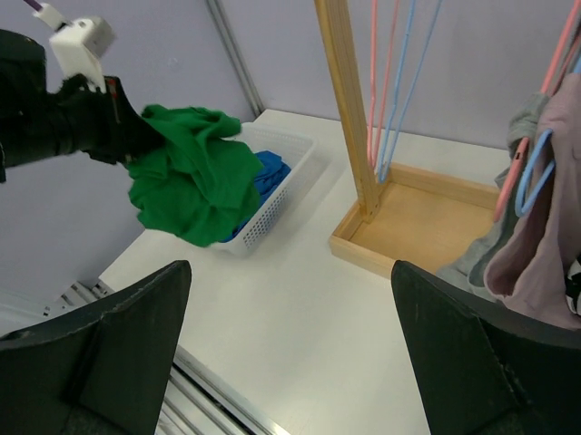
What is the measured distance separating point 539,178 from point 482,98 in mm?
546

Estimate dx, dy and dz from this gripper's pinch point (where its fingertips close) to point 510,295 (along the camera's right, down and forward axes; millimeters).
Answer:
(224, 57, 212)

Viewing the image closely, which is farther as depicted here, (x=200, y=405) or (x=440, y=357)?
(x=200, y=405)

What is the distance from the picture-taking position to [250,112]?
3.811 ft

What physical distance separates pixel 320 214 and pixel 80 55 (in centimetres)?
54.0

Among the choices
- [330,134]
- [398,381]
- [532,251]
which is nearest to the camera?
[532,251]

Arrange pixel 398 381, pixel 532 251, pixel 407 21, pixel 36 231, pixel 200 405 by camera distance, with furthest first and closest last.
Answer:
pixel 36 231 → pixel 407 21 → pixel 200 405 → pixel 398 381 → pixel 532 251

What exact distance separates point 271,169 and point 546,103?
0.652m

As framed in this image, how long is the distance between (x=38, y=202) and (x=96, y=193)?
0.402ft

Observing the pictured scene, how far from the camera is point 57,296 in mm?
859

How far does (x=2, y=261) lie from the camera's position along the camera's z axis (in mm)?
744

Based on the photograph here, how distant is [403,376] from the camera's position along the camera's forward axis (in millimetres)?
540

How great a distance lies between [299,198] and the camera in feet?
2.756

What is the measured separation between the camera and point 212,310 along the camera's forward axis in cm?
71.4

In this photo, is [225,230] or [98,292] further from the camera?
[98,292]

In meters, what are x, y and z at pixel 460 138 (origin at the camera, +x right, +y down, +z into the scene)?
(0.385, -0.193, 0.816)

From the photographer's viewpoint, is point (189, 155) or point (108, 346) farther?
point (189, 155)

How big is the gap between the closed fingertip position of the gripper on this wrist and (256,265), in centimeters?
61.7

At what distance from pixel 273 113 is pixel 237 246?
57.6cm

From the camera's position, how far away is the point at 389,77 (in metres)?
0.798

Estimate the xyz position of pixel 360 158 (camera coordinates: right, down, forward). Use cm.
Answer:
(11.5, -10.9, 61.4)

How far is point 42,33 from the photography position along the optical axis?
2.203ft

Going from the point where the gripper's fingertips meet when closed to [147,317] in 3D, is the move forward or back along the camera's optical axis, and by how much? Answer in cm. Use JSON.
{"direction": "back", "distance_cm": 4.3}

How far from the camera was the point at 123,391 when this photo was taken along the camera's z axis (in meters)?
0.091

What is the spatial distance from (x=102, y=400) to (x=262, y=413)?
1.809 feet

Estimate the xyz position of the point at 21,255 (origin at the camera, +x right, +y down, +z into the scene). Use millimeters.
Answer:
(-597, 74, 768)

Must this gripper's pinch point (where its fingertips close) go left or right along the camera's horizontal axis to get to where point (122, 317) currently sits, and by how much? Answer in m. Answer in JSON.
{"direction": "left", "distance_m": 0.042}
